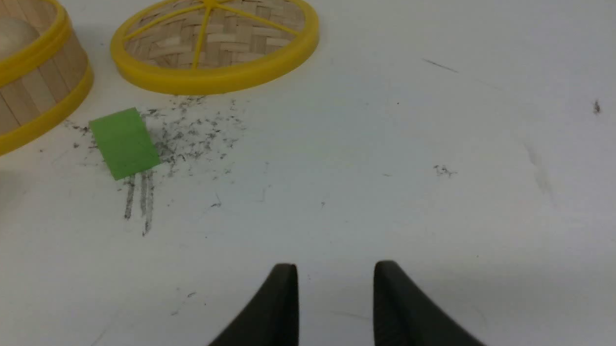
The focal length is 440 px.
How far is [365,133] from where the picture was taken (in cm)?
35.3

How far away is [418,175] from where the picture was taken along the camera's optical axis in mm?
311

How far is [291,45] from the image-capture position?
440 millimetres

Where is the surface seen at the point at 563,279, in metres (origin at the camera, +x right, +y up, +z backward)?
(0.140, -0.058, -0.240)

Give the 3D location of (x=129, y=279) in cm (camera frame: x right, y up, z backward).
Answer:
(-10.5, -6.3, -26.3)

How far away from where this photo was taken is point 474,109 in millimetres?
366

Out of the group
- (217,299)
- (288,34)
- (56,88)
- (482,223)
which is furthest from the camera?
(288,34)

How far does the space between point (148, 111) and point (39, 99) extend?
85 millimetres

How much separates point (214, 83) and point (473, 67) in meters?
0.240

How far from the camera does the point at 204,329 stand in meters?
0.234

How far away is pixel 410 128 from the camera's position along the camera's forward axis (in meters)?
0.353

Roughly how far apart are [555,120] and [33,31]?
45.2 cm

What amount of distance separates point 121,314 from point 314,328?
10.7 centimetres

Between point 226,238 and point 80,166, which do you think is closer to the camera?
point 226,238

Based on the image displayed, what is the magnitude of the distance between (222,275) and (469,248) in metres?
0.146

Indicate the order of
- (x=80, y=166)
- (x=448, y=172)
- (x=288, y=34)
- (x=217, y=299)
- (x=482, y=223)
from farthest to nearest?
(x=288, y=34) → (x=80, y=166) → (x=448, y=172) → (x=482, y=223) → (x=217, y=299)

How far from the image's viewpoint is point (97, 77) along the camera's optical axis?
1.489 feet

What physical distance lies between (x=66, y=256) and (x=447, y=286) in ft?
0.756

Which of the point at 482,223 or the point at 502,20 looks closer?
the point at 482,223

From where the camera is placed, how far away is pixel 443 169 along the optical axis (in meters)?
0.314

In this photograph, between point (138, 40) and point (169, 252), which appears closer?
point (169, 252)

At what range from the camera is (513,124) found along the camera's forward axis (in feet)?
1.135

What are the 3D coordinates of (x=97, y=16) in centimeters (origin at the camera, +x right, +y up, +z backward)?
(-26.7, 19.8, -57.5)
